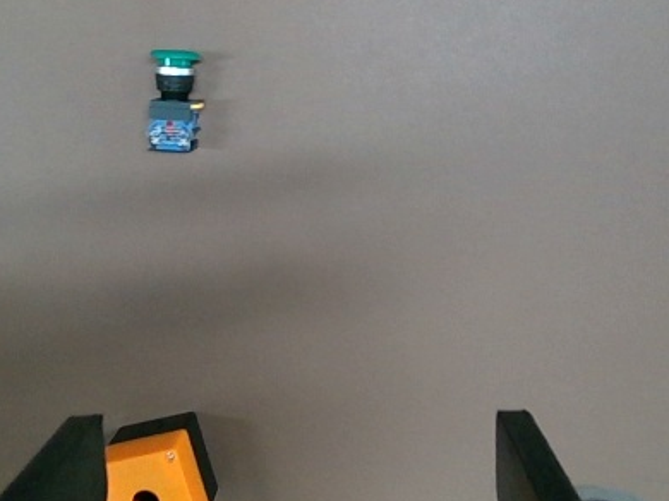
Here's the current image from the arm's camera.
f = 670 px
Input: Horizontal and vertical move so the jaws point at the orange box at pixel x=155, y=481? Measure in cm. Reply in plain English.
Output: 13.6 centimetres to the left and 21.5 centimetres down to line up with the orange box at pixel x=155, y=481.
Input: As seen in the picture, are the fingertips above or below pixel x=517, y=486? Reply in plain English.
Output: The fingertips appear above pixel x=517, y=486 in the picture.
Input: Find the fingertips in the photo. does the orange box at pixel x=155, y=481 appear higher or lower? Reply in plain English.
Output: The orange box at pixel x=155, y=481 is lower in the photo.
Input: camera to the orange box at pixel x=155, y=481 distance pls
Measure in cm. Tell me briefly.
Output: Approximately 51.9 centimetres.
